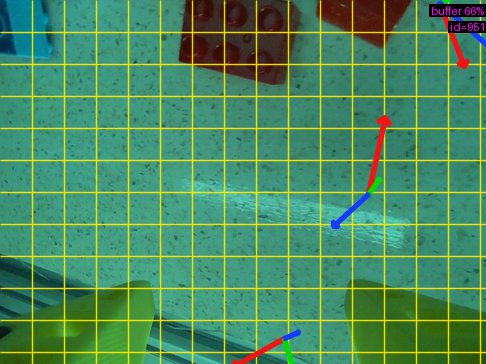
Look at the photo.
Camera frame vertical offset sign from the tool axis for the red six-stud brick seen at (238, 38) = up
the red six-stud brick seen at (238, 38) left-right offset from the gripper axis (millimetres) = 4 left
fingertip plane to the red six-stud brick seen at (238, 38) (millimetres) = 70
